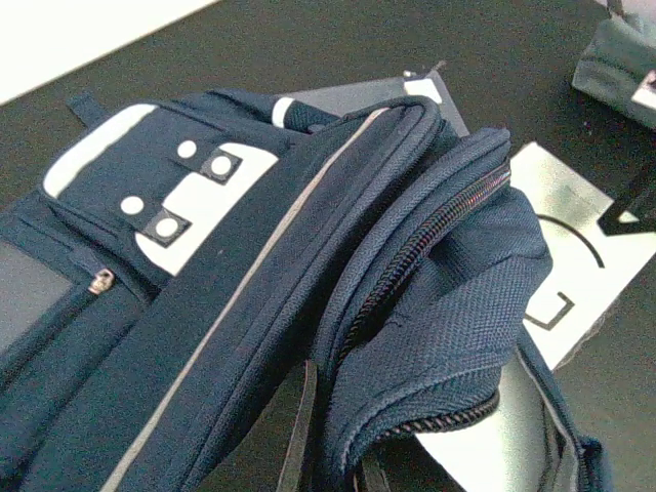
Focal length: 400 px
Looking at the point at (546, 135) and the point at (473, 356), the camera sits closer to the point at (473, 356).
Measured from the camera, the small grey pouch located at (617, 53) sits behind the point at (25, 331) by 0.128 metres.
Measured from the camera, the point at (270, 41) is 0.496 metres away.
